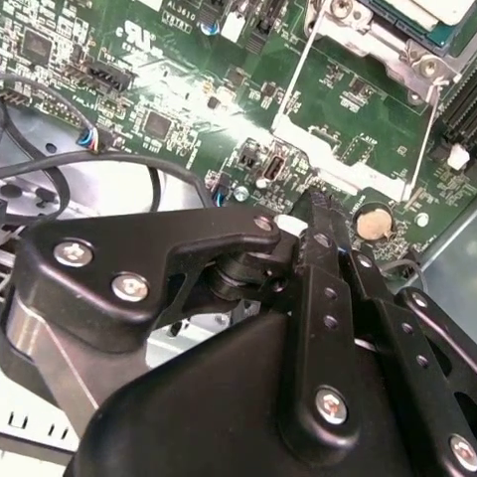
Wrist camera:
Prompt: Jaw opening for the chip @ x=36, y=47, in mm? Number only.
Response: 12

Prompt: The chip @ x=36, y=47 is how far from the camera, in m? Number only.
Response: 0.171

